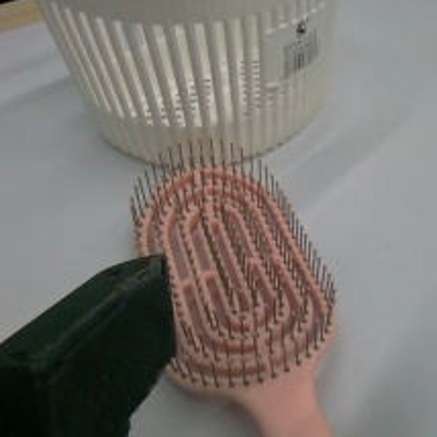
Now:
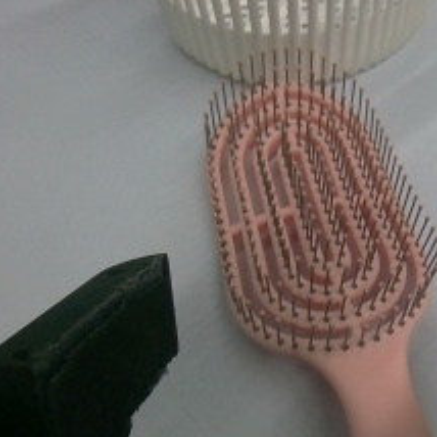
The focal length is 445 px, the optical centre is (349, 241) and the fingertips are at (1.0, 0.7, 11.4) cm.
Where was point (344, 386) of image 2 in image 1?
[260, 412]
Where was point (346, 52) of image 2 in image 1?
[253, 136]
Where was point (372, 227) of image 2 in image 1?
[282, 280]
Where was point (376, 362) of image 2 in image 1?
[287, 389]
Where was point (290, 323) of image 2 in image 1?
[213, 367]
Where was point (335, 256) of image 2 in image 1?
[250, 307]
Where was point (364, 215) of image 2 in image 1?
[275, 270]
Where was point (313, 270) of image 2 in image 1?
[230, 320]
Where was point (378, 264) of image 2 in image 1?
[288, 310]
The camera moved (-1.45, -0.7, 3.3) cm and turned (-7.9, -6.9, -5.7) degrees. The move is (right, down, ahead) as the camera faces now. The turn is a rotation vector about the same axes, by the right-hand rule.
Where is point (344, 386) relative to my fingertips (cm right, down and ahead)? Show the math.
Same point in image 1: (260, 412)
Lens distortion: small
Corrected for the turn = (260, 412) rotated by (7.9, 6.9, 5.7) degrees = (305, 336)
Shift in y = 336 − 386 = -50 px
Pixels from centre = 336 − 241 = 95 px
Depth = (focal length × move down − pixels from centre × move ahead) / shift = (445 × (-0.7) − 95 × 3.3) / (-50) = (-311.5 − 313.5) / (-50) = -625 / (-50) = 12.5 cm
Right of the camera = (x − centre x) × depth / focal length = (344 − 349) × 12.5 / 445 = -0.1 cm
Down from the camera = (y − centre y) × depth / focal length = (386 − 241) × 12.5 / 445 = 4.1 cm
From the fingertips = (right, down, depth) − fingertips = (-0.1, 4.1, 12.5) − (1.0, 0.7, 11.4) = (-1.1, 3.4, 1.1) cm
Between the fingers? no
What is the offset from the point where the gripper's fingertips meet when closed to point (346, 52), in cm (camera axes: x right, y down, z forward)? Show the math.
Same point in image 1: (253, 136)
Lens distortion: small
Corrected for the turn = (253, 136) rotated by (7.9, 6.9, 5.7) degrees = (319, 64)
Shift in x = 319 − 346 = -27 px
Pixels from centre = 319 − 349 = -30 px
Depth = (focal length × move right − pixels from centre × move ahead) / shift = (445 × (-1.45) − (-30) × 3.3) / (-27) = (-645.25 − (-99)) / (-27) = -546.25 / (-27) = 20.2 cm
Right of the camera = (x − centre x) × depth / focal length = (346 − 349) × 20.2 / 445 = -0.1 cm
Down from the camera = (y − centre y) × depth / focal length = (52 − 241) × 20.2 / 445 = -8.6 cm
From the fingertips = (right, down, depth) − fingertips = (-0.1, -8.6, 20.2) − (1.0, 0.7, 11.4) = (-1.1, -9.3, 8.8) cm
Between the fingers? no
